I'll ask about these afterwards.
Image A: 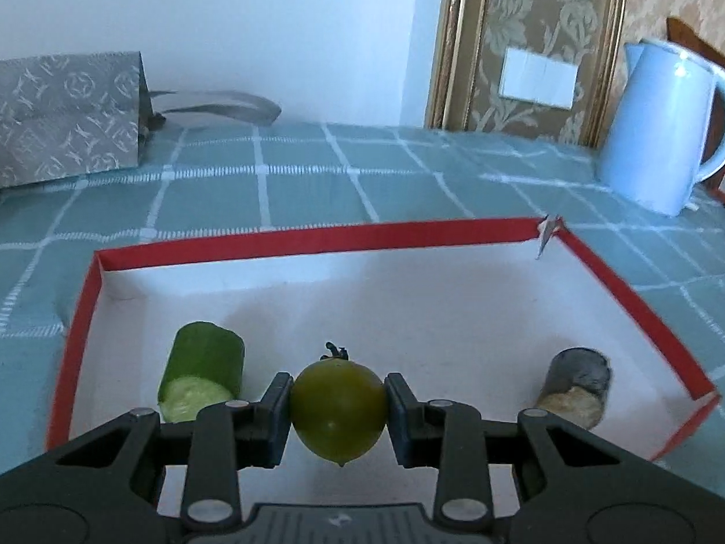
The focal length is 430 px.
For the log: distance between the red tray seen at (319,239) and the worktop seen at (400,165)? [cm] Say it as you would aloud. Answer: twenty-three centimetres
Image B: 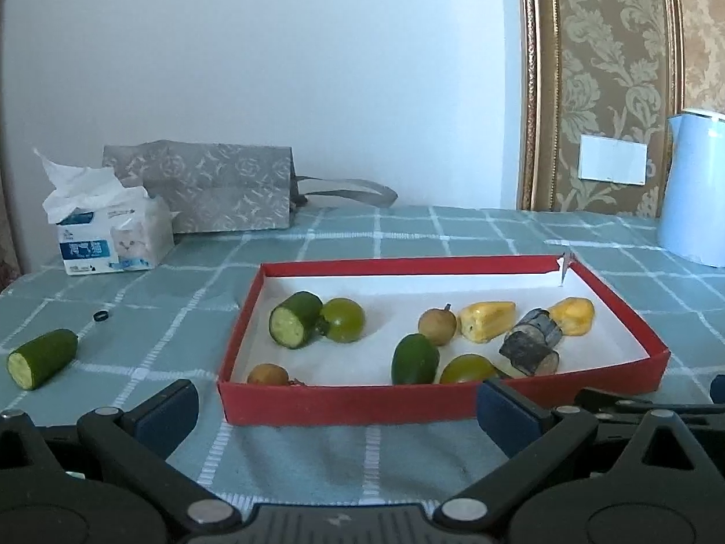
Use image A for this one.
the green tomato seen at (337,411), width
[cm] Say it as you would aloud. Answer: three centimetres
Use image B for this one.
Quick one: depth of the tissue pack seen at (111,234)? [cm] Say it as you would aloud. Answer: forty-six centimetres
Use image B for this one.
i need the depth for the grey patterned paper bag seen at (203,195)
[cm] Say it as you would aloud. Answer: fifty-nine centimetres
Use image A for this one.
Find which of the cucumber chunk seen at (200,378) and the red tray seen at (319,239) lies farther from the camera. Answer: the red tray
